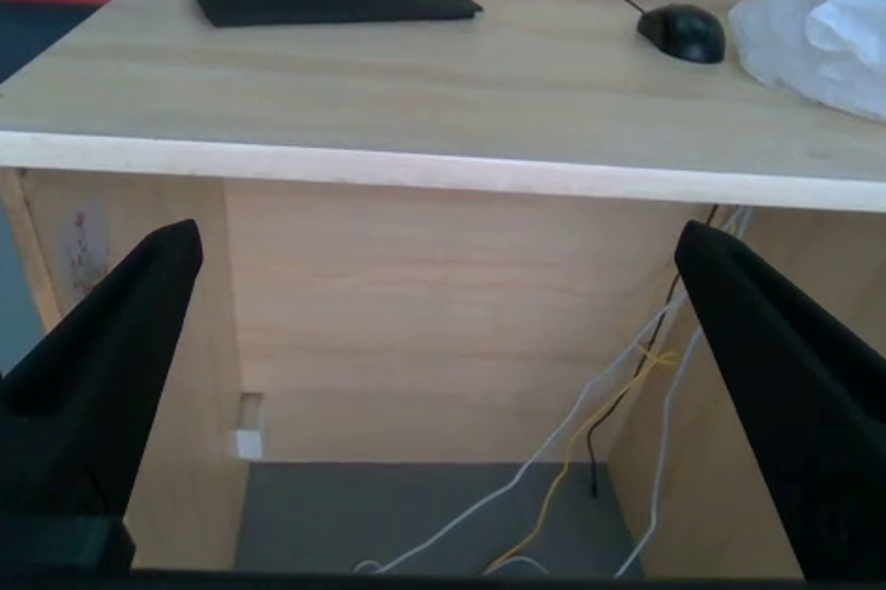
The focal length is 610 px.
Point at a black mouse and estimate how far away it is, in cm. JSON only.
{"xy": [680, 27], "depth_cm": 48.6}
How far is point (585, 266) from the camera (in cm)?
96.3
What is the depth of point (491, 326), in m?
1.03
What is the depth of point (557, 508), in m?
1.19
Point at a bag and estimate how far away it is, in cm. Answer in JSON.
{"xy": [841, 38], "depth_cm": 36.2}
